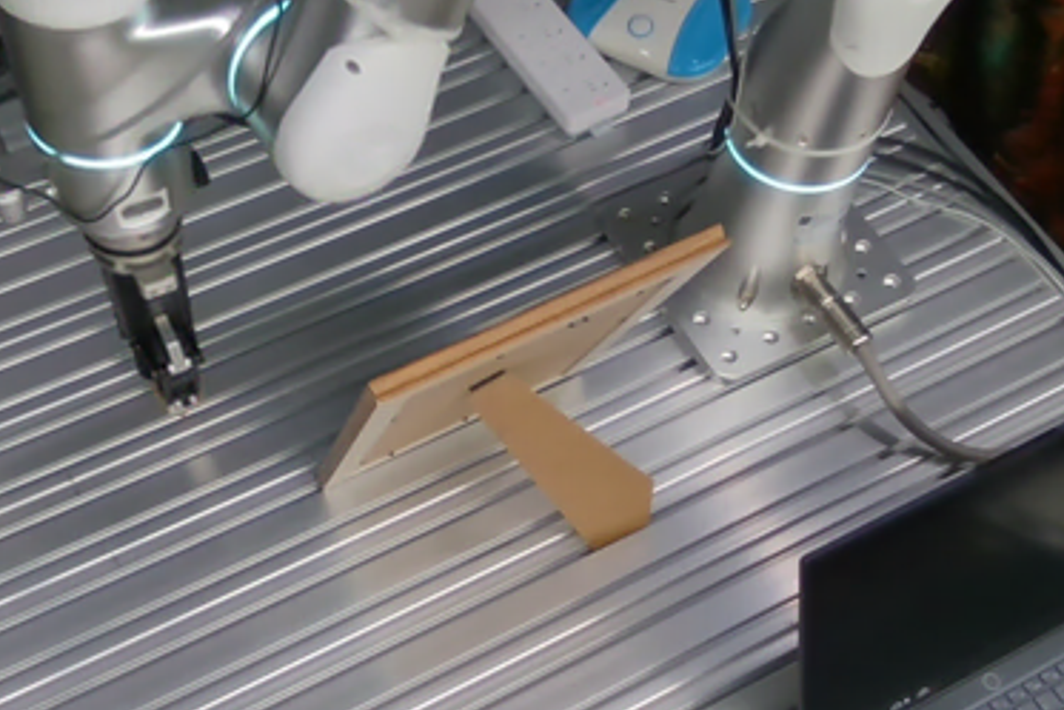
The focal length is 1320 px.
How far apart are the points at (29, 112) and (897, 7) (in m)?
0.581
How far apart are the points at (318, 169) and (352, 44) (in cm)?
7.7
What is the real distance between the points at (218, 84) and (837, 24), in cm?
43.8
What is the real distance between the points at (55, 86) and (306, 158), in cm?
15.7
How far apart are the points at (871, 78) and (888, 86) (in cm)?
3.0
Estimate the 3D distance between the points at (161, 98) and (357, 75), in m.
0.154
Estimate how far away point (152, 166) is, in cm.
85.1
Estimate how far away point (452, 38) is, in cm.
74.3
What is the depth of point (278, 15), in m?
0.761
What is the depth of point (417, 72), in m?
0.744
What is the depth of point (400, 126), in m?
0.769
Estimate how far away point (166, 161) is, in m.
0.858
